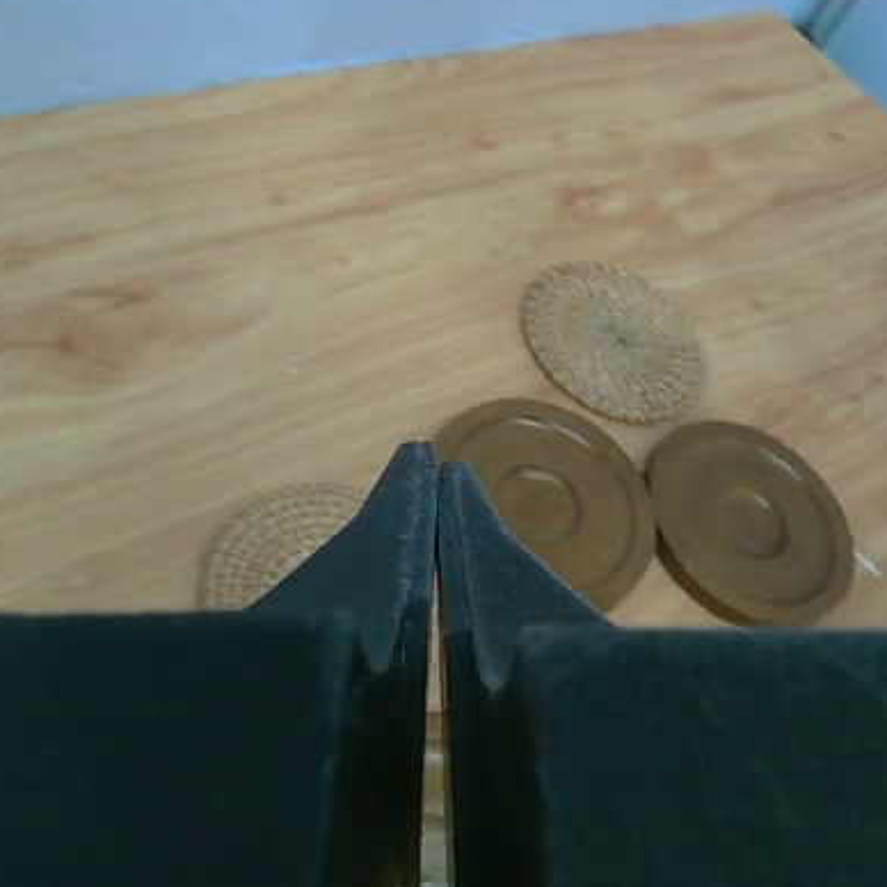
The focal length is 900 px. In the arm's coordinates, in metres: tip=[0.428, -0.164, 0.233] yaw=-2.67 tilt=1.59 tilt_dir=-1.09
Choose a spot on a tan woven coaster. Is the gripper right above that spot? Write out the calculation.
Tan woven coaster: at (611, 339)
Spot straight below the gripper: (283, 806)
Gap right in the picture ≈ 0.142 m
Gap up in the picture ≈ 0.244 m
Picture right, in the arm's axes = (cos(yaw), sin(yaw)) = (cos(-2.67), sin(-2.67)) = (-0.891, -0.454)
Picture up, in the arm's axes = (-sin(yaw), cos(yaw)) = (0.454, -0.891)
Move = gap right × picture right + gap up × picture up = 0.142 × (-0.891, -0.454) + 0.244 × (0.454, -0.891) = (-0.016, -0.282) m
Target = tip + move = (0.428, -0.164) + (-0.016, -0.282) = (0.412, -0.446) m
Length of the move = √((-0.016)² + (-0.282)²) = 0.282 m
Lined up (within 0.02 m)? 0.282 ≥ 0.02, so no
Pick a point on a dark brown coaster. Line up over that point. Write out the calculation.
Dark brown coaster: at (753, 529)
Spot straight below the gripper: (283, 806)
Gap right in the picture ≈ 0.208 m
Gap up in the picture ≈ 0.142 m
Picture right, in the arm's axes = (cos(yaw), sin(yaw)) = (cos(-2.67), sin(-2.67)) = (-0.891, -0.454)
Picture up, in the arm's axes = (-sin(yaw), cos(yaw)) = (0.454, -0.891)
Move = gap right × picture right + gap up × picture up = 0.208 × (-0.891, -0.454) + 0.142 × (0.454, -0.891) = (-0.121, -0.221) m
Target = tip + move = (0.428, -0.164) + (-0.121, -0.221) = (0.307, -0.385) m
Length of the move = √((-0.121)² + (-0.221)²) = 0.252 m
Already lined up (within 0.02 m)? 0.252 ≥ 0.02, so no
